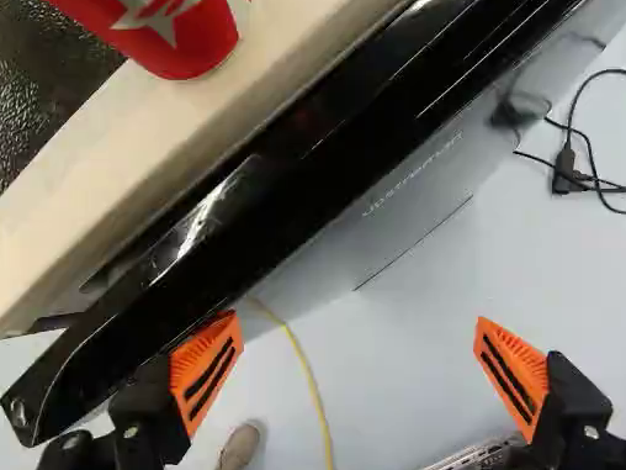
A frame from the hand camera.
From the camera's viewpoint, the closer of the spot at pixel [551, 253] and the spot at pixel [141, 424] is the spot at pixel [141, 424].
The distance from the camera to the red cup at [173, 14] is 11 cm.
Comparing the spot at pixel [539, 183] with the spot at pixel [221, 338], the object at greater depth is the spot at pixel [539, 183].
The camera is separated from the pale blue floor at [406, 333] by 83 cm.
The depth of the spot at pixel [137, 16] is 10 cm.
